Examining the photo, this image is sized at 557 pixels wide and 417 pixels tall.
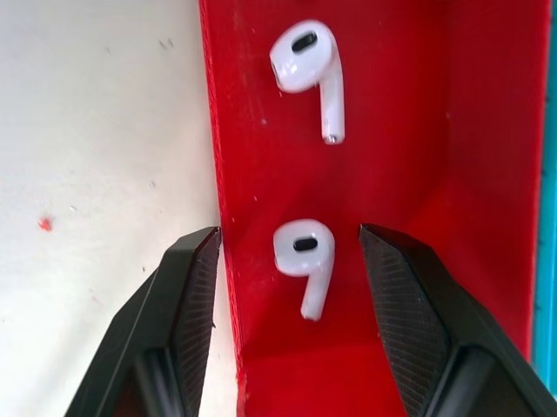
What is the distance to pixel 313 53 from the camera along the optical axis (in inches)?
3.72

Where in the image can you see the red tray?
[417, 156]

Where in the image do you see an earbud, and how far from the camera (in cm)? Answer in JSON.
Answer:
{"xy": [305, 256], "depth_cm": 10.4}

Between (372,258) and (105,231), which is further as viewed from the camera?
(105,231)

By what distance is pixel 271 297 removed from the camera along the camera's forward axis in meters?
0.116

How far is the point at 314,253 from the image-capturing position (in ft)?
0.341

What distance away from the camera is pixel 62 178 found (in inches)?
4.89

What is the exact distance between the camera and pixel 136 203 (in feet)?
0.414

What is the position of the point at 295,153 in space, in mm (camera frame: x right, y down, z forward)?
(7, -18, 111)

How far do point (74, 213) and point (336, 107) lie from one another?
0.101m

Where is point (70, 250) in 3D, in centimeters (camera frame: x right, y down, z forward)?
(-7.6, 1.6, 12.8)

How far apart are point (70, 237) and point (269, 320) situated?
80 mm

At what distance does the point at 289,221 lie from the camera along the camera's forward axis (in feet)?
0.377

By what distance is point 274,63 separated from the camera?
99mm

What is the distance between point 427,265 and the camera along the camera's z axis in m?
0.070

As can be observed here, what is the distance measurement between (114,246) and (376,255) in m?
0.095

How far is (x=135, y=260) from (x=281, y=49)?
0.091m

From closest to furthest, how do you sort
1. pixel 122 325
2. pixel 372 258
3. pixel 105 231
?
pixel 122 325 < pixel 372 258 < pixel 105 231

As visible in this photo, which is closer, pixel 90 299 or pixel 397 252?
pixel 397 252
